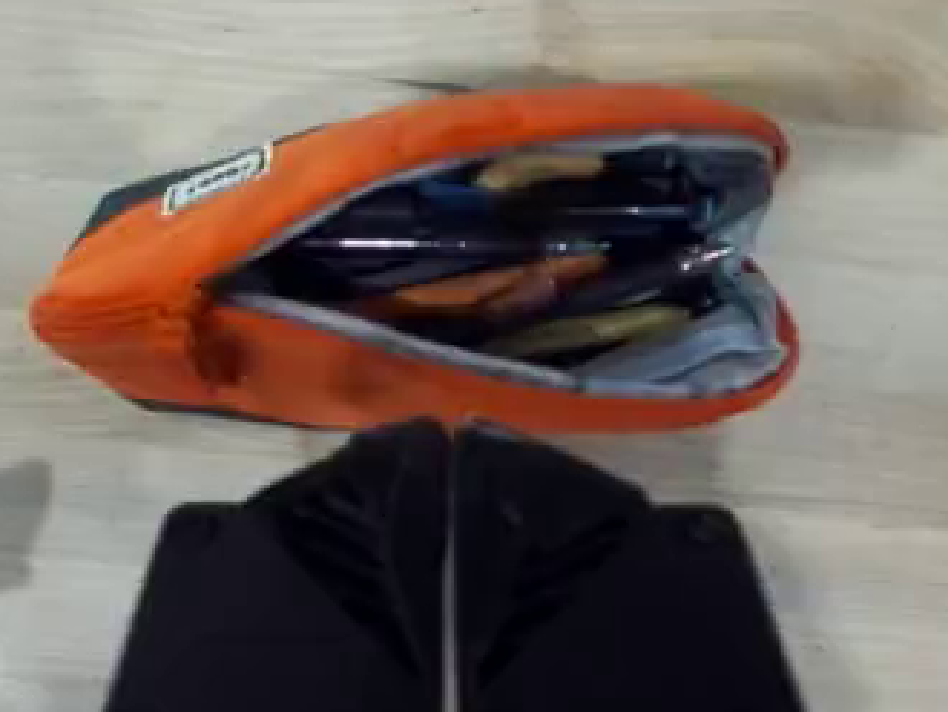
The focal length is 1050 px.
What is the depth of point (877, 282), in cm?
36.6
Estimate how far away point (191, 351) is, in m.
0.278
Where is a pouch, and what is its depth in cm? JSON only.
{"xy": [165, 311], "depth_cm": 27.2}
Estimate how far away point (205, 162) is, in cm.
36.4
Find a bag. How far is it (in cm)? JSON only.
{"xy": [248, 297], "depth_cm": 27.8}
